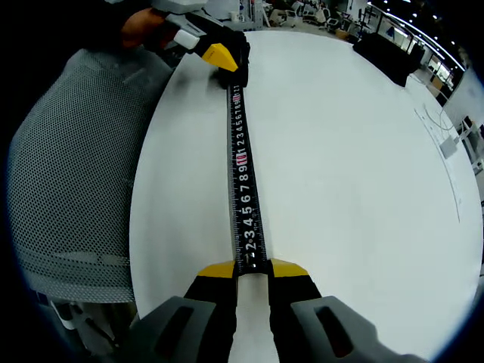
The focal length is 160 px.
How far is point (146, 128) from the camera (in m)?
0.225
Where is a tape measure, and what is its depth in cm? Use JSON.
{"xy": [247, 232], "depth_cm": 12.7}
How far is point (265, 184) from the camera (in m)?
0.150
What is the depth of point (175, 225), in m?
0.141
